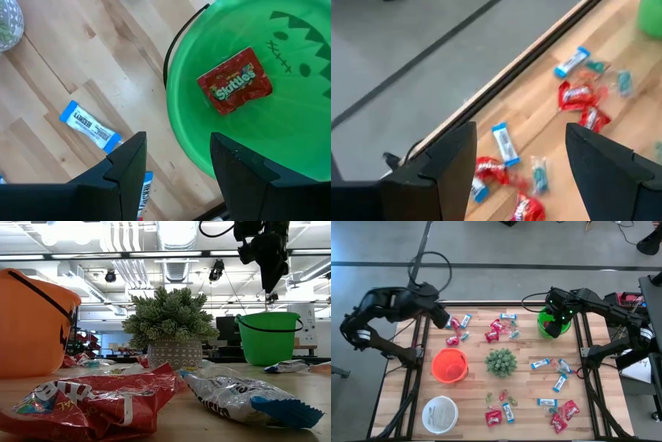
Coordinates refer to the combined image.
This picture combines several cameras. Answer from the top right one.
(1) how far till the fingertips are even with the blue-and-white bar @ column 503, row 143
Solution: 33.5 cm or so.
